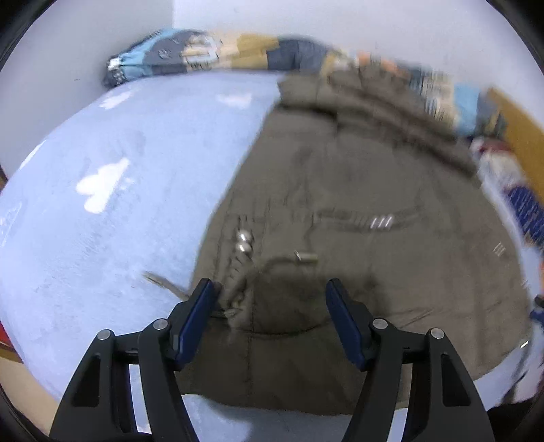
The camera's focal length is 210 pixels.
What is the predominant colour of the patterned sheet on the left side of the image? Light blue
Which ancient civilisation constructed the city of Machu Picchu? Machu Picchu was constructed by the Inca civilisation.
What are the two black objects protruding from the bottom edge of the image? Gripper fingers
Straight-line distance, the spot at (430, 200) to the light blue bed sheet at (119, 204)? It comes to 0.369 m.
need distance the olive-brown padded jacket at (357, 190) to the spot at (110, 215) Looks like 0.265 m.
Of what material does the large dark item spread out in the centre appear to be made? Fabric
